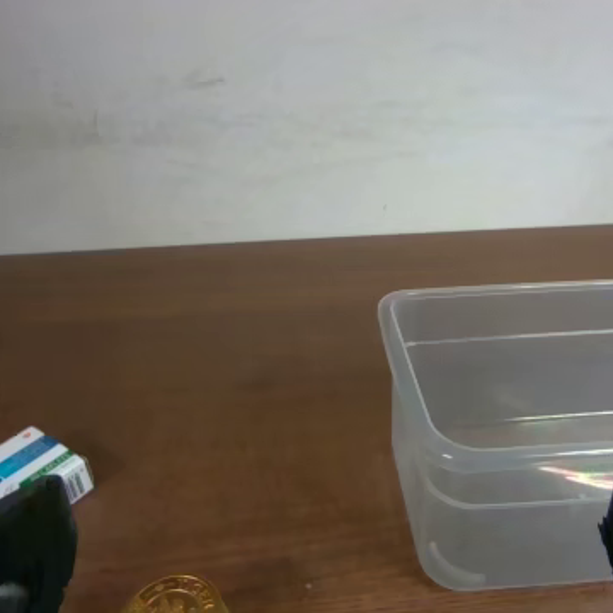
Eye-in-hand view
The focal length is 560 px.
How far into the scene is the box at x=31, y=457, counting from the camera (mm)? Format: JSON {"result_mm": 303}
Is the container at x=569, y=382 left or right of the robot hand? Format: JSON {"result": "right"}
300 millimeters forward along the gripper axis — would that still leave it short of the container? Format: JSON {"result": false}
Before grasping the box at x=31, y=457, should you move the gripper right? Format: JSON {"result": false}
